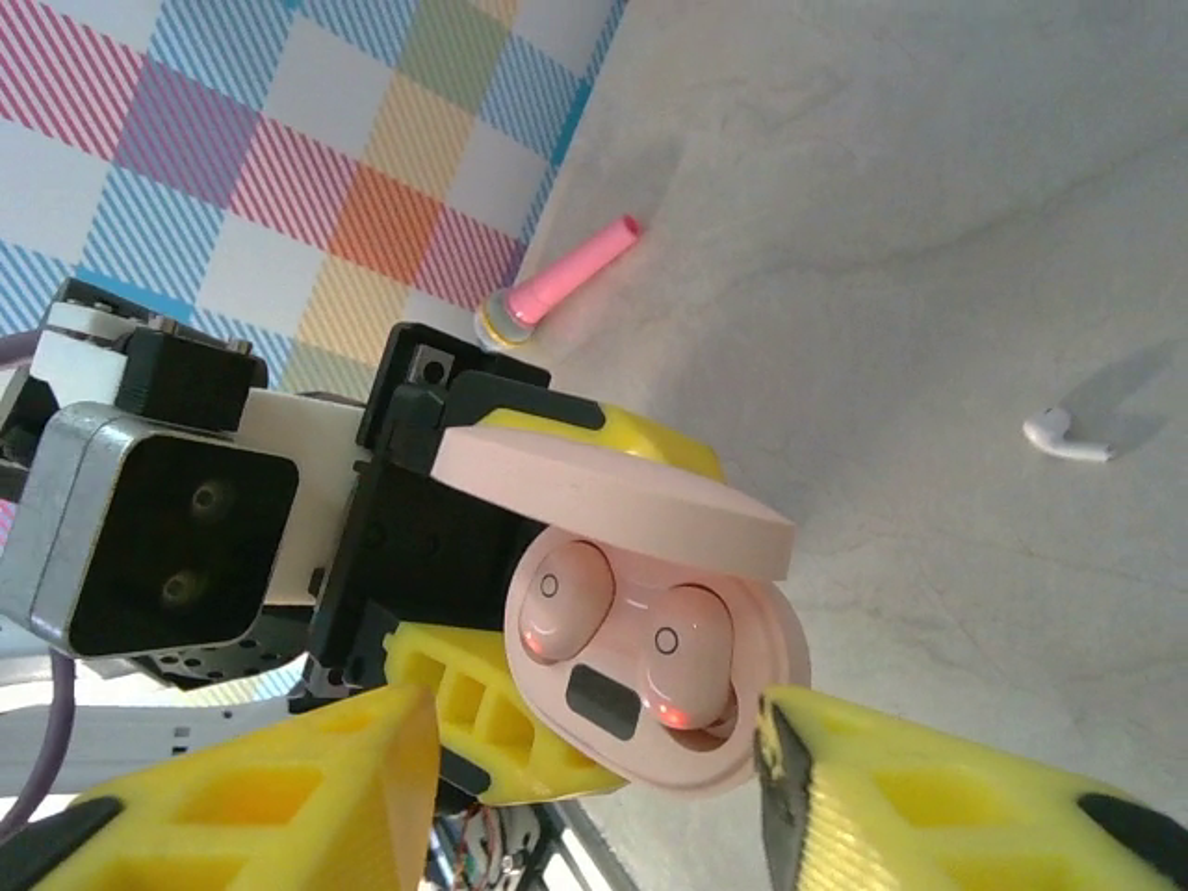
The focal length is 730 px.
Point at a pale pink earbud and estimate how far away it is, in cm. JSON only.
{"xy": [687, 691], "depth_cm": 10.9}
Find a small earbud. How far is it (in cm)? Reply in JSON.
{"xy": [1045, 427], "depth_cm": 28.6}
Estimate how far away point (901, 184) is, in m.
0.380
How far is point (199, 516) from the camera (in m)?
0.137
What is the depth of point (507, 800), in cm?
13.9
